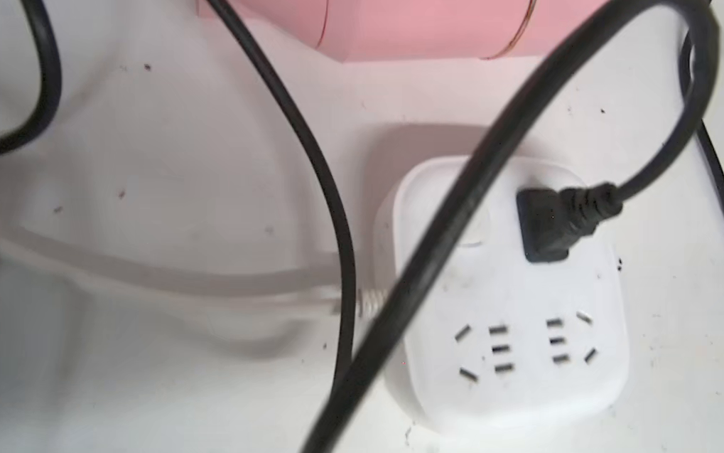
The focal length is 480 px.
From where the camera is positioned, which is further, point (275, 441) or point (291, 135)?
point (291, 135)

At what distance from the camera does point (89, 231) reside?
0.17m

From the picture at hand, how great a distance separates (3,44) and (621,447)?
0.28 metres

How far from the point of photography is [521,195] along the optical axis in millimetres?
183

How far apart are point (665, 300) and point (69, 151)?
265 millimetres

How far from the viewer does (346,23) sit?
0.561 feet

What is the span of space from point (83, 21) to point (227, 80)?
0.167ft

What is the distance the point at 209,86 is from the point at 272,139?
0.097ft

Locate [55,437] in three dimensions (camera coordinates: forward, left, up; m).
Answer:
(0.154, 0.093, -0.061)

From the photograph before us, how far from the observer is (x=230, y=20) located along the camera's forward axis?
155 mm

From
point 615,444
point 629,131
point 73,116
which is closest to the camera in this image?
point 73,116

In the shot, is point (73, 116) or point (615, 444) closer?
point (73, 116)

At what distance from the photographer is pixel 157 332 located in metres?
0.17

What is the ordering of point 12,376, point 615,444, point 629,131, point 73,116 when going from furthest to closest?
point 629,131
point 615,444
point 73,116
point 12,376

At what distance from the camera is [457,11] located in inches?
6.92

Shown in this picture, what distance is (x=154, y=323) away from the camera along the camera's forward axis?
16.9 centimetres

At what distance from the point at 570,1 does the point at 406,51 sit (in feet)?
0.22

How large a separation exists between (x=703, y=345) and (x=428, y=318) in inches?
6.54

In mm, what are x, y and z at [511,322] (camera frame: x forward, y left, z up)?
(171, -56, -33)

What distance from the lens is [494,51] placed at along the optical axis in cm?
20.1

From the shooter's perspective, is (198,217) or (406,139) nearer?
(198,217)

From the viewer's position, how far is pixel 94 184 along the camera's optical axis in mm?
175

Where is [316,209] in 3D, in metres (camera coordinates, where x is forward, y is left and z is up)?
(0.193, 0.017, 0.006)
